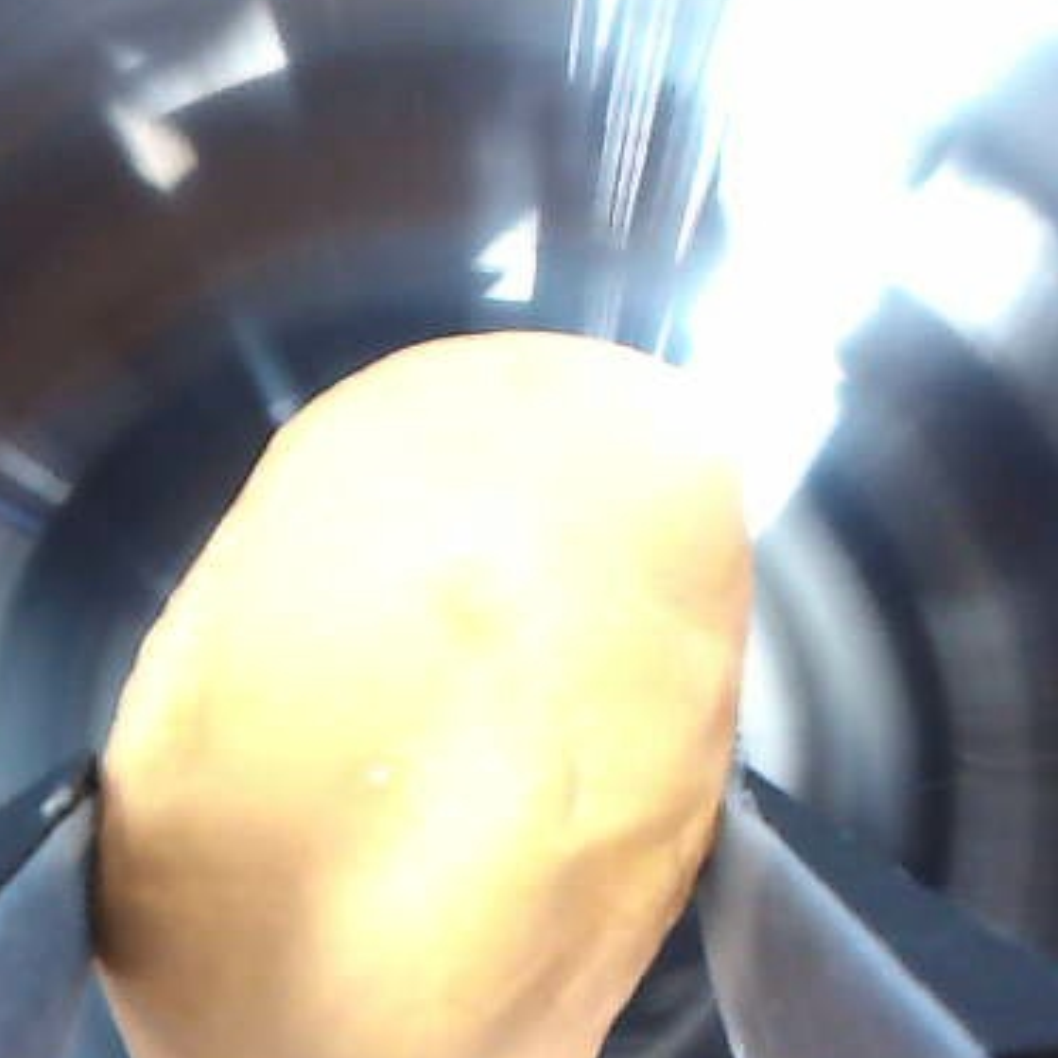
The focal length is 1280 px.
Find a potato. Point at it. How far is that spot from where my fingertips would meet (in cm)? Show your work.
Where the fingertips would meet: at (401, 787), depth ~ 13.4 cm
Potato: at (426, 772), depth ~ 10.1 cm
Forward = object depth - fingertip depth = 10.1 - 13.4 = -3.3 cm
Right of the fingertips ~ 0.2 cm
Down from the fingertips ~ -0.7 cm
Straight-line distance = sqrt(forward**2 + right**2 + down**2) = sqrt((-3.3)**2 + 0.2**2 + (-0.7)**2) = 3.4 cm
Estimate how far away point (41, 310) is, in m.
0.190
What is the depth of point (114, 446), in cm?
20.1
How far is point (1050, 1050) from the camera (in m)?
0.081
